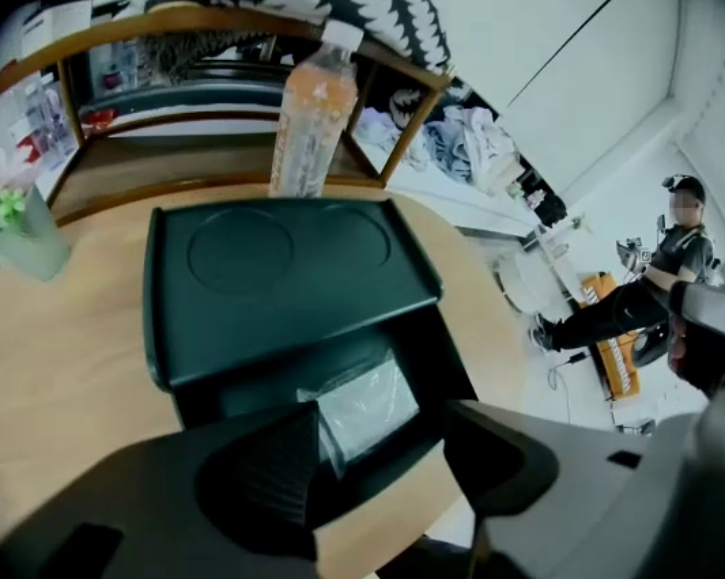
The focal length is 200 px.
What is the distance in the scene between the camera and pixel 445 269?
35.8 centimetres

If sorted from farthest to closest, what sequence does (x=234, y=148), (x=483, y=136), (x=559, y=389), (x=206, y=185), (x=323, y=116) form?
(x=559, y=389) > (x=483, y=136) > (x=234, y=148) > (x=206, y=185) > (x=323, y=116)

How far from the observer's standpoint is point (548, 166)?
3.815 feet

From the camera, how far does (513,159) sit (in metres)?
0.790

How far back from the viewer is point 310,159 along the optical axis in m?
0.189

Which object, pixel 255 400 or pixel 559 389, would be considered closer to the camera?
pixel 255 400

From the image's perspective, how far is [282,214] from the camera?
0.183m

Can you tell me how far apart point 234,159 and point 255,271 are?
12.89 inches

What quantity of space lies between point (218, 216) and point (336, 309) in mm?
130

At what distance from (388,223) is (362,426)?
219 millimetres

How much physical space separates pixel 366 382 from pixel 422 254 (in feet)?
0.482

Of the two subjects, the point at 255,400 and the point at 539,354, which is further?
the point at 539,354

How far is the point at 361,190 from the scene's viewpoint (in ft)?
1.235

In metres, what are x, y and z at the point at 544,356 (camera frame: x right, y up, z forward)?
(1.412, -0.510, 1.201)

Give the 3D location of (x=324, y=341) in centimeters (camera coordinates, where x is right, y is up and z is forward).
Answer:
(-2.8, -3.8, 14.7)

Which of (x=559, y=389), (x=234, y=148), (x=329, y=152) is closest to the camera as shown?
(x=329, y=152)

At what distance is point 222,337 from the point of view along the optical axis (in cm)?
11.9

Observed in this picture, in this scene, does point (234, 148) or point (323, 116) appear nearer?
point (323, 116)

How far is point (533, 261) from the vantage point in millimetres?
1129

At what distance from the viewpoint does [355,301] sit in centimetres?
17.0

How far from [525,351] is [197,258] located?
5.481ft

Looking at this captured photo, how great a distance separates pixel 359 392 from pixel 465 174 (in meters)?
1.013

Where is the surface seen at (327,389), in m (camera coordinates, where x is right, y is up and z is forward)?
(-0.035, -0.095, 0.183)
